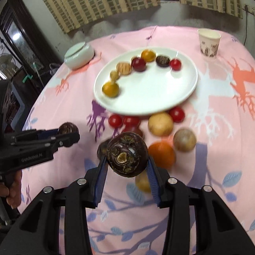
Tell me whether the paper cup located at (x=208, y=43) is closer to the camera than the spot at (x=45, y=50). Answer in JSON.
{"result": true}

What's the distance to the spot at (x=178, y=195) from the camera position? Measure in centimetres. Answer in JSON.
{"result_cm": 6.1}

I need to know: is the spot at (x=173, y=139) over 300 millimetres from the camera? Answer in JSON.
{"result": false}

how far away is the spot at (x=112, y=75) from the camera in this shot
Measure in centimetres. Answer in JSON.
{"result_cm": 29.9}

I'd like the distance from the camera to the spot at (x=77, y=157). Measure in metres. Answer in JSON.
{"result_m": 0.251}

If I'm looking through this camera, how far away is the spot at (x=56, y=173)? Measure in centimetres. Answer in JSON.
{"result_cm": 24.8}

